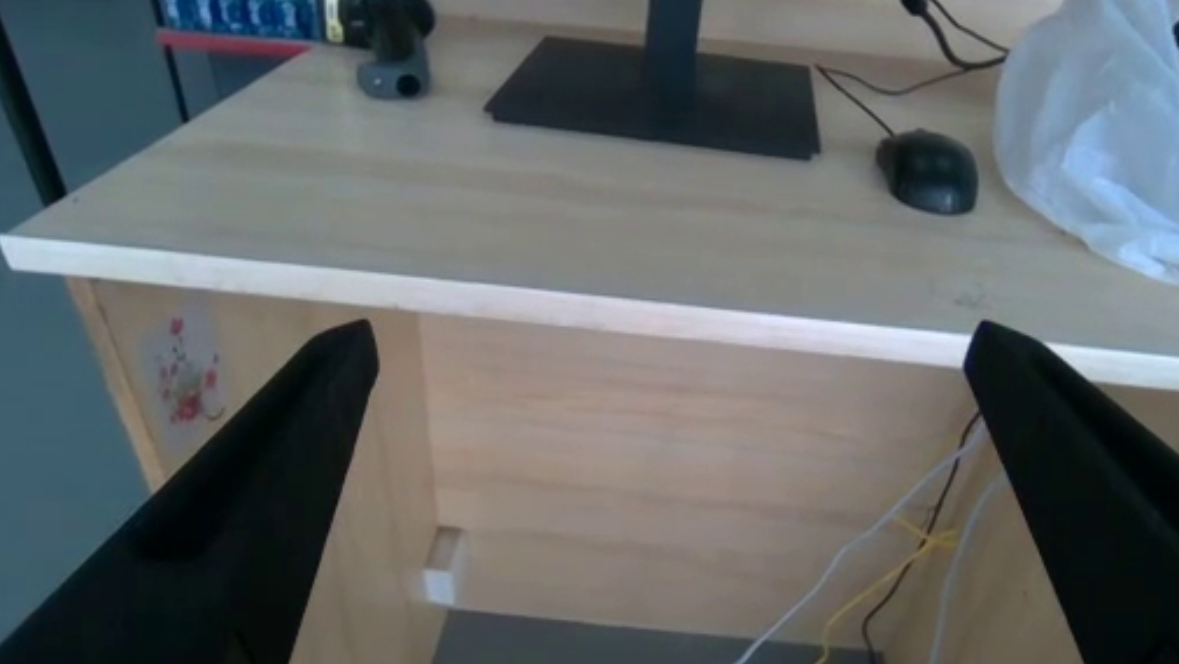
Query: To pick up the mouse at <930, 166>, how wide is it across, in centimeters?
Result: about 5.4 centimeters
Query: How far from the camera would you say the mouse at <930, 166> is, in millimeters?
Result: about 454 millimeters
